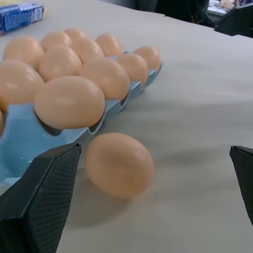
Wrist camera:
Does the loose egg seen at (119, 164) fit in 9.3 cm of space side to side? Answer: Yes.
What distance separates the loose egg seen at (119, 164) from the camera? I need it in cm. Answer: 14.0
